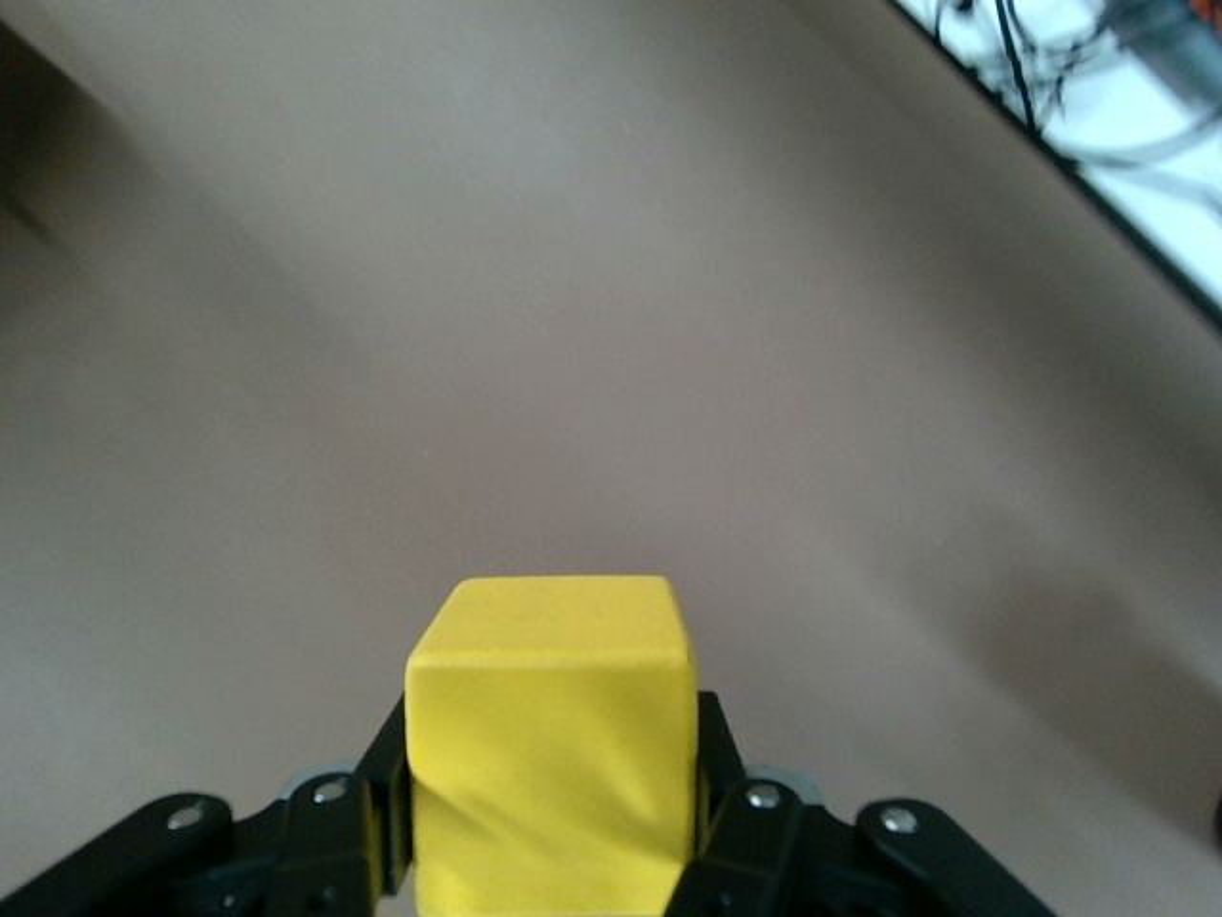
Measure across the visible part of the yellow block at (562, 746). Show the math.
Physical size ~ 5.0 cm
Opposite edges: (407, 746), (695, 746)
Size in the image = 695 - 407 = 288 px
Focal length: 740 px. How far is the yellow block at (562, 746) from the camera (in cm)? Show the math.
Distance = focal length * physical size / size in the image = 740 * 5.0 / 288 = 12.8 cm
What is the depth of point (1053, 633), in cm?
51.1
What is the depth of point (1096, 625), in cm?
50.8
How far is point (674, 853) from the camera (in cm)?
12.9
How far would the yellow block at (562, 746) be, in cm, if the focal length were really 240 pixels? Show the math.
Distance = focal length * physical size / size in the image = 240 * 5.0 / 288 = 4.2 cm
